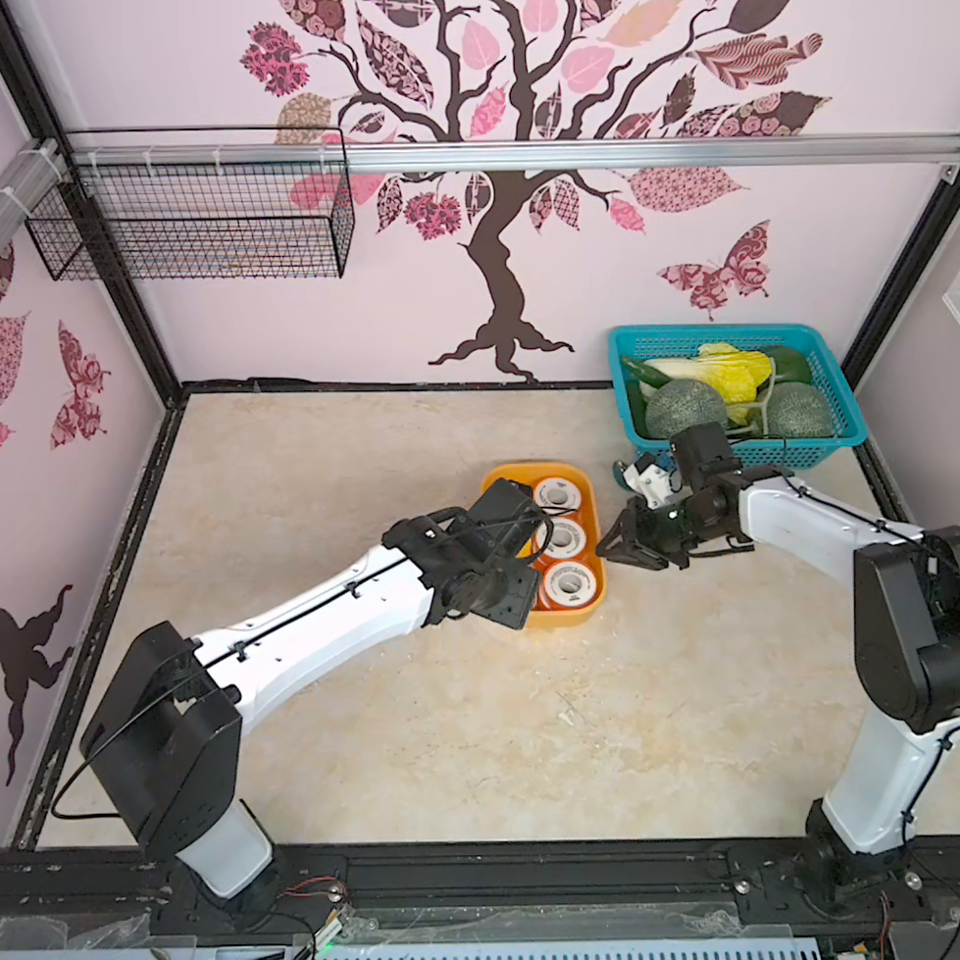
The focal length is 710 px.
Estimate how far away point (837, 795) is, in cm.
65.2
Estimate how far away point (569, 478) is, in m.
1.039
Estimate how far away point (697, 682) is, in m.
0.911
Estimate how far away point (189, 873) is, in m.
0.758
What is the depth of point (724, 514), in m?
0.734
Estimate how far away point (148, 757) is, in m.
0.456
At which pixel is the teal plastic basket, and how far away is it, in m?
(631, 341), 1.183 m
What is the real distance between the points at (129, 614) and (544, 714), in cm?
57.9
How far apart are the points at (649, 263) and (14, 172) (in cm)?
86.5
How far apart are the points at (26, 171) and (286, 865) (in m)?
0.826
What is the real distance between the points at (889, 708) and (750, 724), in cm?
37.8
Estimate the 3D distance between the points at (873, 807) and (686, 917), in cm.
25.2
